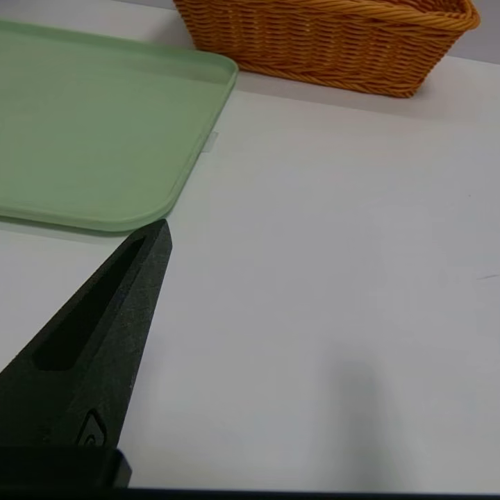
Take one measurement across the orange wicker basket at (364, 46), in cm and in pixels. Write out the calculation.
Real span ≈ 23.9 cm
Opposite edges: (198, 48), (448, 48)
Apparent span = 448 - 198 = 250 px
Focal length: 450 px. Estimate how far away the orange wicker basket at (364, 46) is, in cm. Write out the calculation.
Distance = focal length × real span / apparent span = 450 × 23.9 / 250 = 43.0 cm
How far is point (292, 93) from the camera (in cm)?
43.2
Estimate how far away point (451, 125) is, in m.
0.425
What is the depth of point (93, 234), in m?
0.260
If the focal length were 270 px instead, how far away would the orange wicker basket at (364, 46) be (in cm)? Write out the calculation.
Distance = focal length × real span / apparent span = 270 × 23.9 / 250 = 25.8 cm
